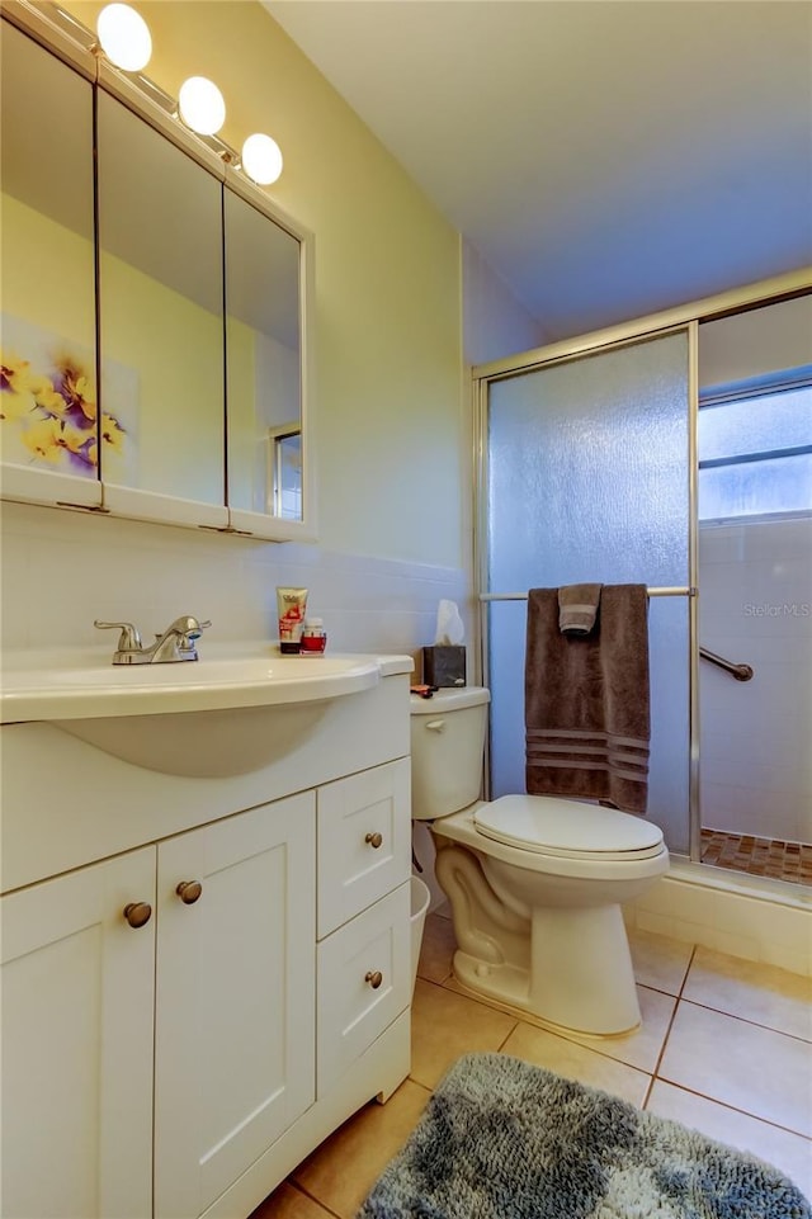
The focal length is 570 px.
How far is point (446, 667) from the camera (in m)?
1.630
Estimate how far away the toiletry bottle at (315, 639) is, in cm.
121.2
